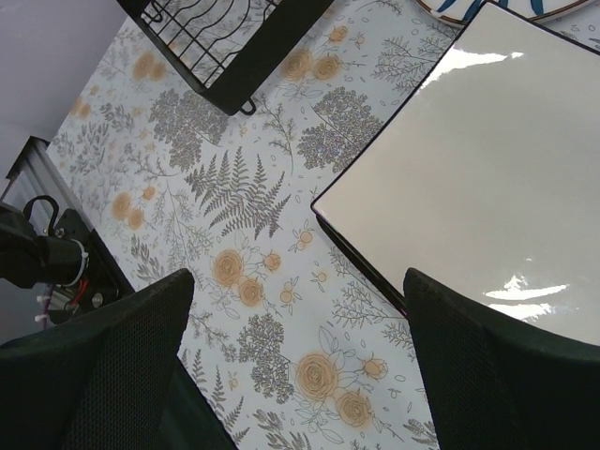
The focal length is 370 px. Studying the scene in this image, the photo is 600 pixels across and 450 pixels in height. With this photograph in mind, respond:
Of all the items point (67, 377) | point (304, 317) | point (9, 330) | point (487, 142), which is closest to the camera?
point (67, 377)

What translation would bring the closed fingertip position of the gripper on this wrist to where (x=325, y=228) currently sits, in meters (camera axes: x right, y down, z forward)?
(0.024, -0.020, 0.175)

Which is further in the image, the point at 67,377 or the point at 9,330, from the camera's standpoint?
the point at 9,330

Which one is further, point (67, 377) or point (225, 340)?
point (225, 340)

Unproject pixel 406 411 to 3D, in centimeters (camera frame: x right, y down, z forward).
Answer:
(8.3, 14.2, 28.5)

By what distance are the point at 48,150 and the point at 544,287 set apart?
74.5cm

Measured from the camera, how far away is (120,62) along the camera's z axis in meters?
0.584

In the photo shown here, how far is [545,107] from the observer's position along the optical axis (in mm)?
267

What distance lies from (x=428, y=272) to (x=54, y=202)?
56.6 cm

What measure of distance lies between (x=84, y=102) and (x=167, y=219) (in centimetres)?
32.0

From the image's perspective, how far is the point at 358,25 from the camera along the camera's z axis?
380 millimetres

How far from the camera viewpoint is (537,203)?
0.271 meters

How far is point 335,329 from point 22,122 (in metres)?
0.662

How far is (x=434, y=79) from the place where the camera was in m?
0.296

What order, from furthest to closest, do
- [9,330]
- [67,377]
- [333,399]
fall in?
[9,330] > [333,399] > [67,377]

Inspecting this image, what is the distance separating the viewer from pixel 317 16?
1.292 feet

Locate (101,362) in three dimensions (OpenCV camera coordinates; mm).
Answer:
(-44, 30, 81)

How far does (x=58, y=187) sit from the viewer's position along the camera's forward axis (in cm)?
59.7

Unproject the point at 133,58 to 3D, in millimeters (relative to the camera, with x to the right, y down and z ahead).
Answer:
(-260, -266, 569)

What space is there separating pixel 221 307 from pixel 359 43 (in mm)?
308

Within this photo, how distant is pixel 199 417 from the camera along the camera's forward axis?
1.231ft

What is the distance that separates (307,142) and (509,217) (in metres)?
0.200

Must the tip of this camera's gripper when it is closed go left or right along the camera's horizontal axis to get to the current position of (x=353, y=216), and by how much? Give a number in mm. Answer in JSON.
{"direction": "right", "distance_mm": 46}

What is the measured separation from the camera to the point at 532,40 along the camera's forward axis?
0.263 metres

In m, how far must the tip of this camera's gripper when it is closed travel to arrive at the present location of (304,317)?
0.204

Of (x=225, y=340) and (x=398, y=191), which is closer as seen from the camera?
(x=398, y=191)

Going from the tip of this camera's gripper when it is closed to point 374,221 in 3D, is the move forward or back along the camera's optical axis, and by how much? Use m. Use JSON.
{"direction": "forward", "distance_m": 0.150}
